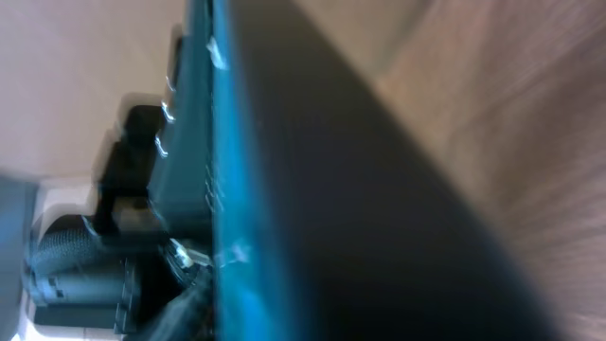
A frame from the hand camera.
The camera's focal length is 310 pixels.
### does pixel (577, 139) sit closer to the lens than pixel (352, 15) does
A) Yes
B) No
A) Yes

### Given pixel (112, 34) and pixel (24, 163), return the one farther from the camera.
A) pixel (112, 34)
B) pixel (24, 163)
B) pixel (24, 163)

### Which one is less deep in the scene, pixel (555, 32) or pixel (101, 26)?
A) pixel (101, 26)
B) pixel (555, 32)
B) pixel (555, 32)

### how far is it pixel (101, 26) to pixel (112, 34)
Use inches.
0.5 inches

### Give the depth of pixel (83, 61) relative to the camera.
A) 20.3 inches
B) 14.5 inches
B) 14.5 inches

